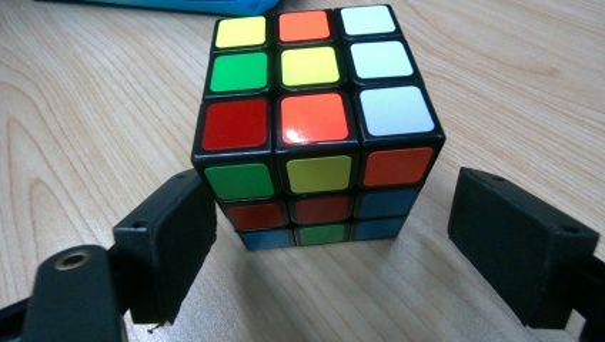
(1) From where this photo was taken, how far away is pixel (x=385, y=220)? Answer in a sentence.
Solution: In camera coordinates, pixel (x=385, y=220) has a depth of 8.8cm.
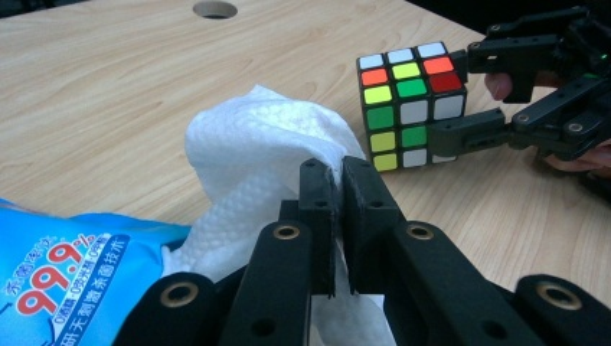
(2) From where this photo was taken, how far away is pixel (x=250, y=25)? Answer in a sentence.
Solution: In camera coordinates, pixel (x=250, y=25) has a depth of 34.2cm.
